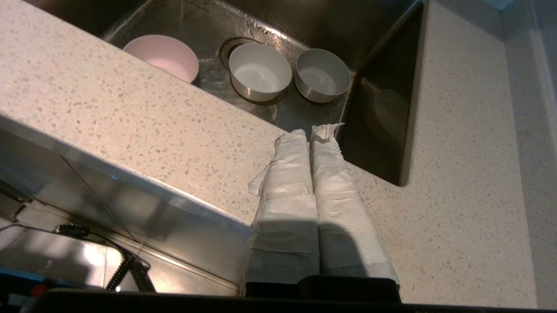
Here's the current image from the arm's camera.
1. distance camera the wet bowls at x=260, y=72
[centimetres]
57.5
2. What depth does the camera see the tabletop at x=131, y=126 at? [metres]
0.216
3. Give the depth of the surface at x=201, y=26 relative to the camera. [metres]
0.586
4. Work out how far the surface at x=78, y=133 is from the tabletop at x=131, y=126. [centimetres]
3.5
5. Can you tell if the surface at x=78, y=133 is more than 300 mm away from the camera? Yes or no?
no
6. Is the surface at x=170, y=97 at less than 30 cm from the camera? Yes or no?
yes
